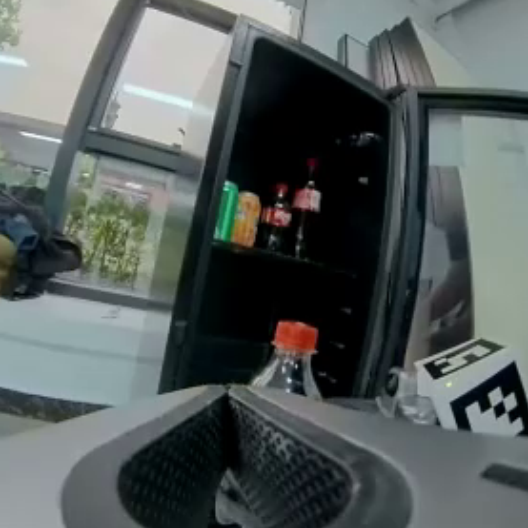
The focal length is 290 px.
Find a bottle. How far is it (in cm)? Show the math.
Pixel: (275, 218)
Edge pixels: (276, 185), (276, 252)
Apparent size = 252 - 185 = 67 px
Real size ~ 13.9 cm
Distance = focal length * real size / apparent size = 290 * 13.9 / 67 = 60.2 cm
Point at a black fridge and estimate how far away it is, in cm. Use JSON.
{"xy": [427, 231], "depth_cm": 44.6}
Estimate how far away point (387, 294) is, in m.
0.46
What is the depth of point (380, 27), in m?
1.22
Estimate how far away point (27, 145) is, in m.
1.01
